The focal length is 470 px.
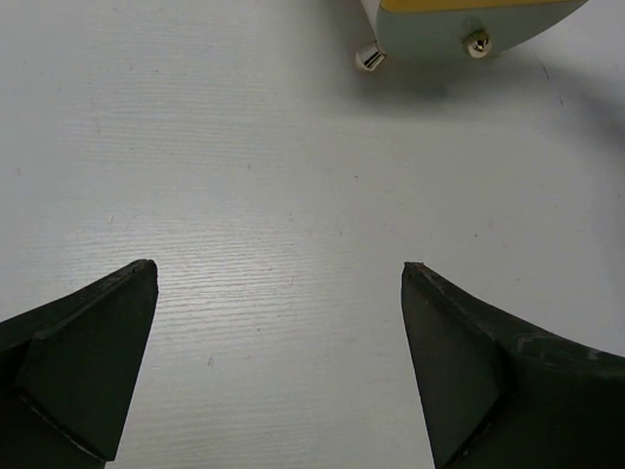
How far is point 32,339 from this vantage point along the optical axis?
8.1 centimetres

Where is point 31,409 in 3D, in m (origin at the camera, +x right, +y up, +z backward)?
(-0.049, -0.031, -0.080)

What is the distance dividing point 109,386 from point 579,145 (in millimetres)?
500

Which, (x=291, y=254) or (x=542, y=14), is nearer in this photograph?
(x=291, y=254)

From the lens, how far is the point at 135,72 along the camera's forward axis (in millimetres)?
365

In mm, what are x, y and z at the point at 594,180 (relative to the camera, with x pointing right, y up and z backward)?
(279, 54, -465)

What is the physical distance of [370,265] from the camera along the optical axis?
0.369 metres

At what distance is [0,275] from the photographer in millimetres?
294

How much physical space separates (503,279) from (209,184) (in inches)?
10.10

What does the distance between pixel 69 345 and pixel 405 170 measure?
34.9cm

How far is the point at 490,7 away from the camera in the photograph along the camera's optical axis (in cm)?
35.6

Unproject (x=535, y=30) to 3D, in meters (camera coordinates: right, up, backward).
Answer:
(0.200, 0.183, -0.414)

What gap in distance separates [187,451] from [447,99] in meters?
0.372

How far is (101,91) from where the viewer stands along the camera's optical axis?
35.3cm

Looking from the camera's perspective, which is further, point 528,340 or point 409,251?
point 409,251

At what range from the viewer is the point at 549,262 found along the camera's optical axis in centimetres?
41.8

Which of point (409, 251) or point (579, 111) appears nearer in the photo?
point (409, 251)

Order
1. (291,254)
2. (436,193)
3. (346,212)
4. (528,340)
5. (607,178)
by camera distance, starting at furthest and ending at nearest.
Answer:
(607,178) → (436,193) → (346,212) → (291,254) → (528,340)

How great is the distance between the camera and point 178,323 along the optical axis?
0.316 m

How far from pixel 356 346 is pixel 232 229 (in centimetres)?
12.6

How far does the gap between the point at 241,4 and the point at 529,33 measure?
10.36 inches

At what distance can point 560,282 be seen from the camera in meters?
0.414

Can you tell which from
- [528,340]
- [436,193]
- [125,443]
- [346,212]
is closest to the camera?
[528,340]
